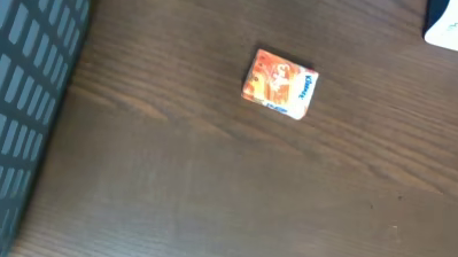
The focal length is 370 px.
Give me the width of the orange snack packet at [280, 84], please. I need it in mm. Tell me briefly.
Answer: The real-world width of the orange snack packet at [280, 84] is close to 75 mm.
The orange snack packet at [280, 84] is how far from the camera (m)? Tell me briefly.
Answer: From the viewpoint of this photo, the orange snack packet at [280, 84] is 0.416 m away.
